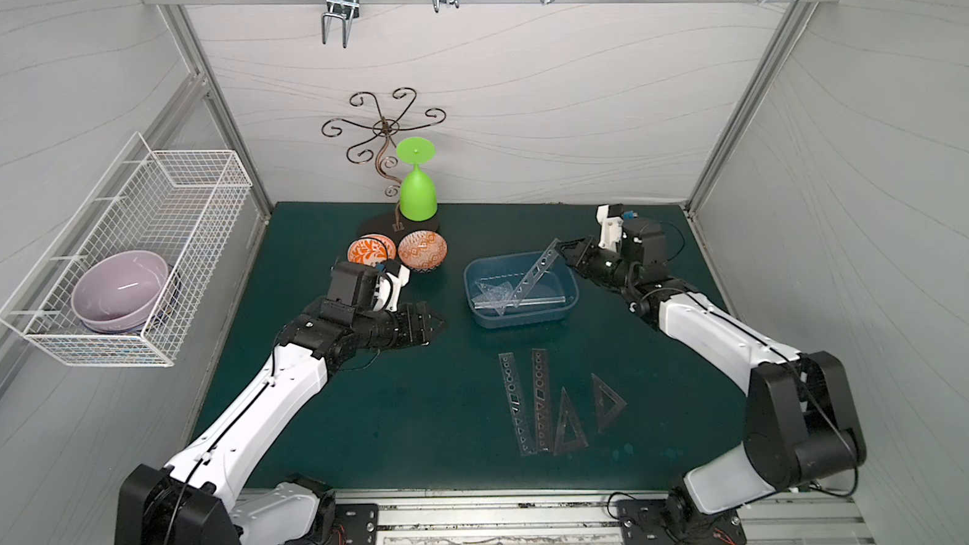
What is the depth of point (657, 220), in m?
1.223
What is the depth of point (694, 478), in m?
0.646
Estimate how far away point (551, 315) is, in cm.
98.4
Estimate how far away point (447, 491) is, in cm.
81.8
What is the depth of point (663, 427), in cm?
86.5
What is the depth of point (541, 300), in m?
1.035
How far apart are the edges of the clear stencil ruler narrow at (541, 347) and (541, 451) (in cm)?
20.6
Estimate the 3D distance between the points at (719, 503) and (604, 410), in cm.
28.3
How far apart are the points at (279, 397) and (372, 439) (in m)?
0.412
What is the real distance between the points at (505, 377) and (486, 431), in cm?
11.4
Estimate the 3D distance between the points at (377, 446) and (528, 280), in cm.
43.0
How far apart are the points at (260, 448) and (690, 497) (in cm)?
59.0
